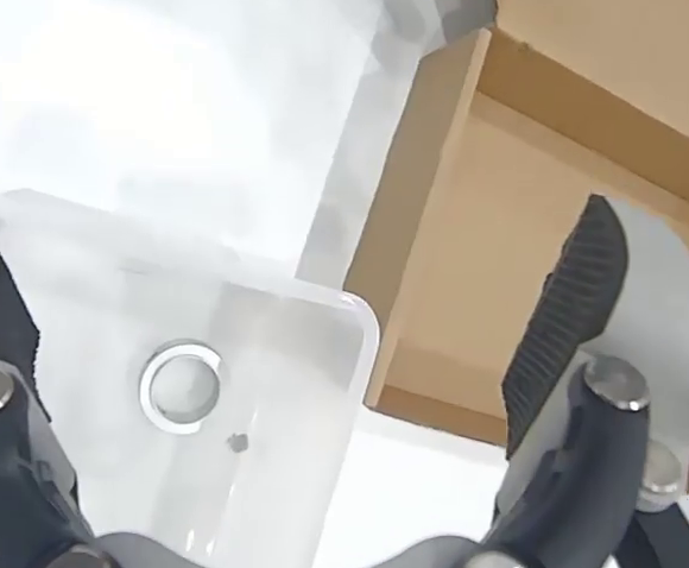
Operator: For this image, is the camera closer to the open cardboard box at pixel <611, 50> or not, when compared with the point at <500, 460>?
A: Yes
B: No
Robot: A
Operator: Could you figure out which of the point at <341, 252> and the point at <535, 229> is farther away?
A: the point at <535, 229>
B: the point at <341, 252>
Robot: A
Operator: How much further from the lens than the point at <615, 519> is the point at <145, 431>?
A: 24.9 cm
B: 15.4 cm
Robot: A
